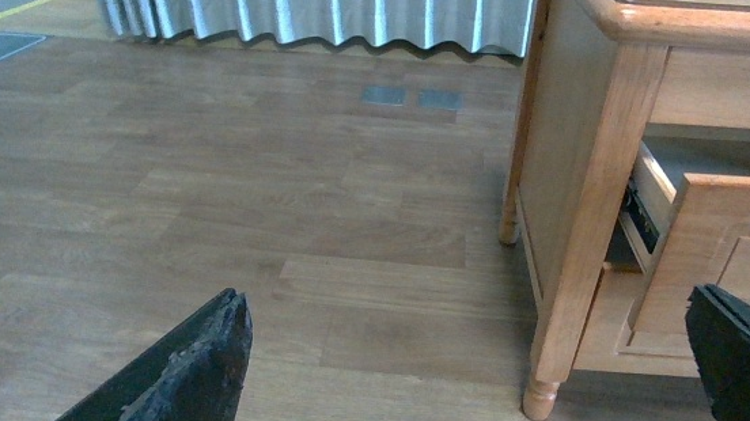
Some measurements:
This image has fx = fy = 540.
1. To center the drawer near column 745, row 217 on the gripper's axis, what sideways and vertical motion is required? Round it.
8 inches to the right / 5 inches down
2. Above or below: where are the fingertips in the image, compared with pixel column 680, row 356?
above
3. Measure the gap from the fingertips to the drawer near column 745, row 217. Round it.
13 inches
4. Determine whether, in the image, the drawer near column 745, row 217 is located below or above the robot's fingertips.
above
